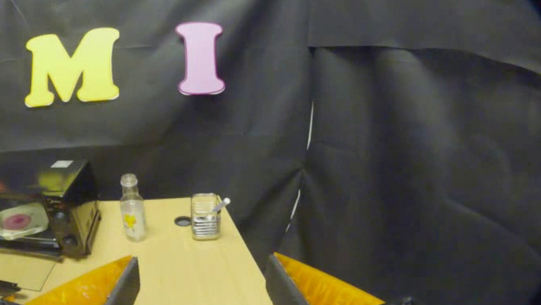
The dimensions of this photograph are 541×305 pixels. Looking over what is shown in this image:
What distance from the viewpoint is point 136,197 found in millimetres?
544

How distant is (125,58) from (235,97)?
420 millimetres

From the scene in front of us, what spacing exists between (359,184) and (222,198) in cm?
52.2

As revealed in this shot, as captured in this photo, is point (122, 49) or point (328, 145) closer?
point (122, 49)

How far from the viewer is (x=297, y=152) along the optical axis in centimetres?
106.1

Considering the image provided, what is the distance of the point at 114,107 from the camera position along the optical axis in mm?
714

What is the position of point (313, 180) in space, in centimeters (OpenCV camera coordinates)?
(18.3, 12.8, 103.6)

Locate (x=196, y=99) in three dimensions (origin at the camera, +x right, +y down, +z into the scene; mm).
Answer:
(-247, -210, 833)

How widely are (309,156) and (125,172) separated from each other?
0.725m

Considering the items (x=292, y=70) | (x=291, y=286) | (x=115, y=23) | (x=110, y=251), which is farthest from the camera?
(x=292, y=70)

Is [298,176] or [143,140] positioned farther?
[298,176]

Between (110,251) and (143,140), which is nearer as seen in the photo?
(110,251)

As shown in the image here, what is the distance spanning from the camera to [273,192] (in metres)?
1.075

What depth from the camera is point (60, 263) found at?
0.376m

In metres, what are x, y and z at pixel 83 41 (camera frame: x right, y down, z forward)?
(-0.593, -0.450, 0.611)

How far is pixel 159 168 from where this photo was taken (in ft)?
2.718

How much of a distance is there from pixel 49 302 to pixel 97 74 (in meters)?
0.856

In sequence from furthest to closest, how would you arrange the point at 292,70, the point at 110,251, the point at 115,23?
the point at 292,70
the point at 115,23
the point at 110,251

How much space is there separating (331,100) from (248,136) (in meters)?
0.356

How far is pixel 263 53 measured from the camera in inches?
35.69

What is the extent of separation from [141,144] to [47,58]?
50.6 cm

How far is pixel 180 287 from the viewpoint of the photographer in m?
0.430

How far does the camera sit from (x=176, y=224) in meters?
0.664
